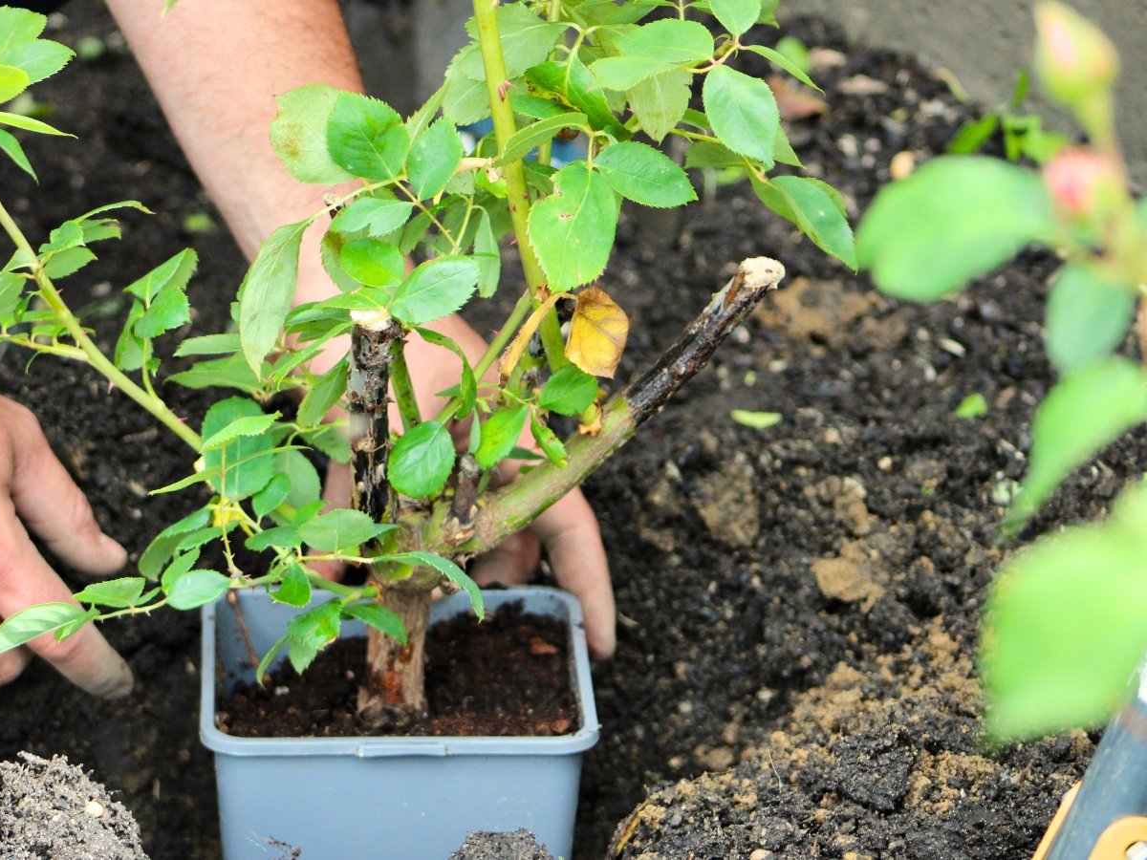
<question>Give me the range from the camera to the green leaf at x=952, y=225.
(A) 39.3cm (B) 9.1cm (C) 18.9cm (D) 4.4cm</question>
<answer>(A)</answer>
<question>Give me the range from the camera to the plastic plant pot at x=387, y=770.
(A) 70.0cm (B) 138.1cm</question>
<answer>(A)</answer>
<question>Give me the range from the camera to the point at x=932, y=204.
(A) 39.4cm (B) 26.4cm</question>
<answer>(A)</answer>
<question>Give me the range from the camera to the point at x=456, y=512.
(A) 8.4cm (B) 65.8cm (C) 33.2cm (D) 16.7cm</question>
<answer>(B)</answer>
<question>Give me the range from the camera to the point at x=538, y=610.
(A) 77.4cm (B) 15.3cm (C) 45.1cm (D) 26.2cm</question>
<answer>(A)</answer>
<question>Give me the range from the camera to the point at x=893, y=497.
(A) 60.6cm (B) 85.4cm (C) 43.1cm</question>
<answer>(B)</answer>
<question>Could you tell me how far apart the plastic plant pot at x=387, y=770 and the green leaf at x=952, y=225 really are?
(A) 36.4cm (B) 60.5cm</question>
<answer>(A)</answer>
